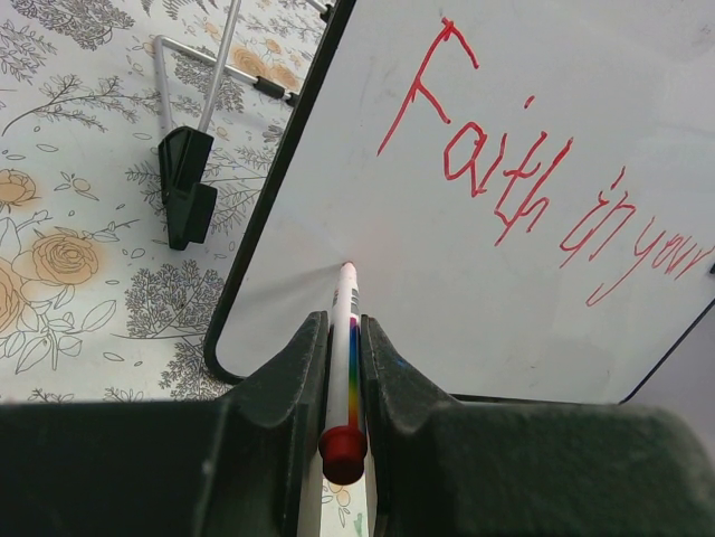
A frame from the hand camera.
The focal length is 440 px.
Prompt: Say the depth of the spot at pixel (666, 90). I need it in centimetres. Answer in a sentence.
Response: It's 23.4 cm away.

Prompt: Say the depth of the spot at pixel (336, 214). I need it in centimetres. Answer in a sentence.
Response: It's 21.0 cm away.

Prompt: Say the depth of the spot at pixel (501, 58). I need it in centimetres. Answer in a sentence.
Response: It's 19.1 cm away.

Prompt: Say the depth of the spot at pixel (320, 171). I need it in centimetres. Answer in a sentence.
Response: It's 19.3 cm away.

Prompt: Say the depth of the spot at pixel (480, 350). I need it in centimetres. Answer in a sentence.
Response: It's 31.7 cm away.

Prompt: Say the depth of the spot at pixel (155, 262). I need it in centimetres. Answer in a sentence.
Response: It's 23.0 cm away.

Prompt: what is distance of the spot at pixel (629, 165) to the camera
I need it in centimetres. Tell me briefly.
Response: 25.7 cm from the camera.

